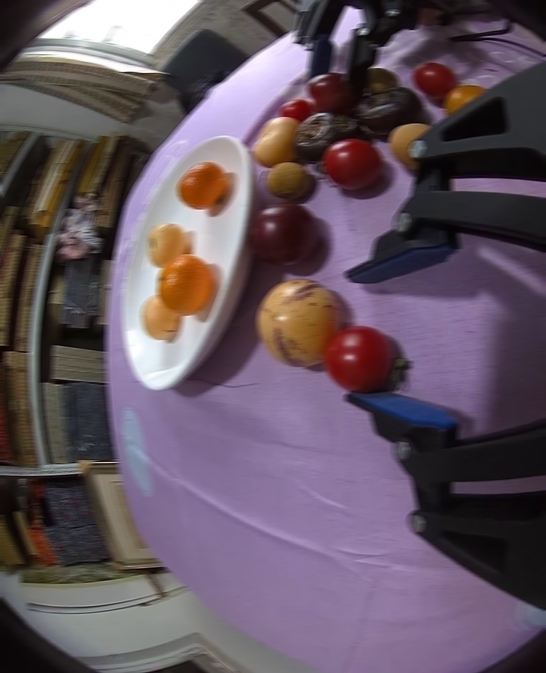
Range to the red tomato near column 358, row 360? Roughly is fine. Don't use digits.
four inches
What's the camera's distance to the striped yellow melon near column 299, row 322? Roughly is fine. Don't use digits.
five inches
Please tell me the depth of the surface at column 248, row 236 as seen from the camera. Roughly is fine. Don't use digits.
six inches
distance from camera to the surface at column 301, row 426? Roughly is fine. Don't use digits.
six inches
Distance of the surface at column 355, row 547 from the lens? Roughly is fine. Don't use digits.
five inches
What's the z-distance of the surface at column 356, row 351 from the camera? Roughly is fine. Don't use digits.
four inches
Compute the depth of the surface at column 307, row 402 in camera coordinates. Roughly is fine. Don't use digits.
six inches
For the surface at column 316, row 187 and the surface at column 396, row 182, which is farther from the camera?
the surface at column 316, row 187
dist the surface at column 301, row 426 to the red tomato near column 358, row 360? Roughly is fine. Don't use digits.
three inches
